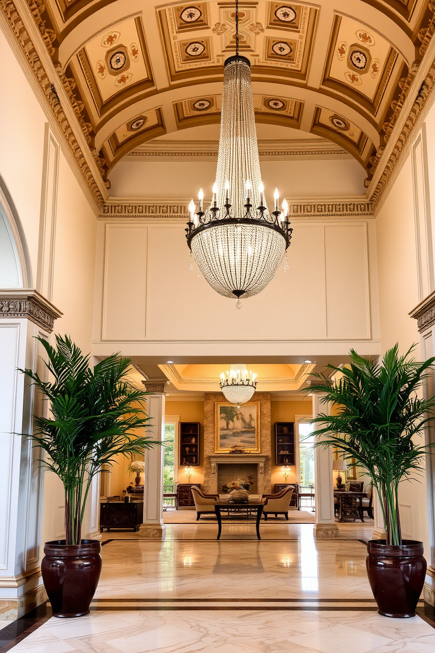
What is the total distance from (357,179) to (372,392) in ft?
16.5

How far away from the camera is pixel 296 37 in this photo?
7773 mm

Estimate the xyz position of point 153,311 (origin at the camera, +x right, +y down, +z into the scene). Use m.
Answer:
(-0.97, -0.22, 9.27)

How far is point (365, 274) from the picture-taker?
9223mm

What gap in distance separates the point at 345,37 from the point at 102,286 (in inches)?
188

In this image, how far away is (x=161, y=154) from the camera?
393 inches

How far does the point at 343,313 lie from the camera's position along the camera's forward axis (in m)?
9.13

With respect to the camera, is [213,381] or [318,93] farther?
[213,381]

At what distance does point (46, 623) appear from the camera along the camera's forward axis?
5250 mm

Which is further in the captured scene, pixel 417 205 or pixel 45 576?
pixel 417 205

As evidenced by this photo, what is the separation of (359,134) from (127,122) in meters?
3.49

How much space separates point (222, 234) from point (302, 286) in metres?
4.34

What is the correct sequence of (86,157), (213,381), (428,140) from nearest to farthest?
(428,140) < (86,157) < (213,381)

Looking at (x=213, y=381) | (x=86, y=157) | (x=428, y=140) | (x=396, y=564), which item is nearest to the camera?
(x=396, y=564)

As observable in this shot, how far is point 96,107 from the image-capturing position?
8.25m

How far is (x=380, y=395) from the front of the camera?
574 cm

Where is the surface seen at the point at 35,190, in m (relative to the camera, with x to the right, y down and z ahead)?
(-1.89, -1.41, 6.48)

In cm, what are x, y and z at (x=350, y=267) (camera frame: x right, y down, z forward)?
(203, -90, 928)

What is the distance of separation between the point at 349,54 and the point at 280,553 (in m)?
7.31

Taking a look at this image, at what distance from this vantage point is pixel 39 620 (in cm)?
535

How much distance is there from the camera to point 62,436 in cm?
569

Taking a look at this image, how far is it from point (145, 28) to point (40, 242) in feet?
9.74

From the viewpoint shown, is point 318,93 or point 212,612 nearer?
point 212,612
